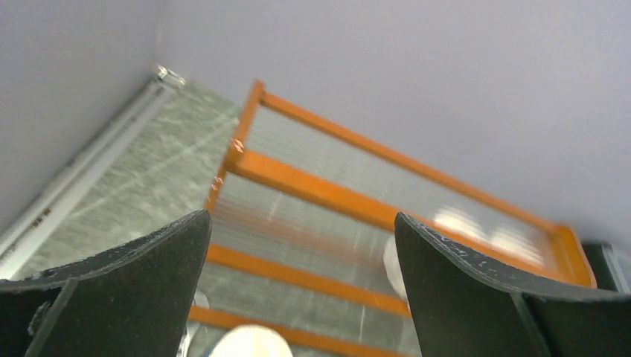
Could you estimate how far the point at (289, 89) is from the camera? Answer in millimetres. Roughly is fine. Answer: 654
does the camera sit more than 230 millimeters from the point at (597, 120) Answer: yes
How far back from the lens is the point at (443, 59)? Answer in millimetres. Roughly is fine. Answer: 537
Find the distance between the point at (443, 59) and the point at (289, 89). Answer in millimetres. Roughly is fine. Answer: 292
